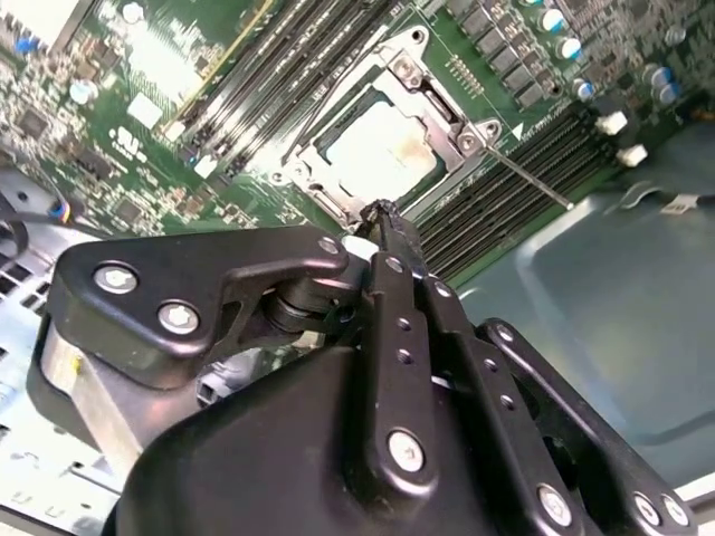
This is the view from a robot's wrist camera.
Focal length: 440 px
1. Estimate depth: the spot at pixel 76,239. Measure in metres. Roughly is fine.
Approximately 0.27 m.
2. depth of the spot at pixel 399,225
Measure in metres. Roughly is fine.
Approximately 0.16 m.
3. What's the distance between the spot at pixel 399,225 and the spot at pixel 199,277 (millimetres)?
Approximately 91 mm.
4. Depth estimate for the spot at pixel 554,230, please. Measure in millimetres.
Approximately 241 mm.
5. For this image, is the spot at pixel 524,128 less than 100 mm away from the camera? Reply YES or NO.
NO.
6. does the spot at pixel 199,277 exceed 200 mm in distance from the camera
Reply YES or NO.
NO.
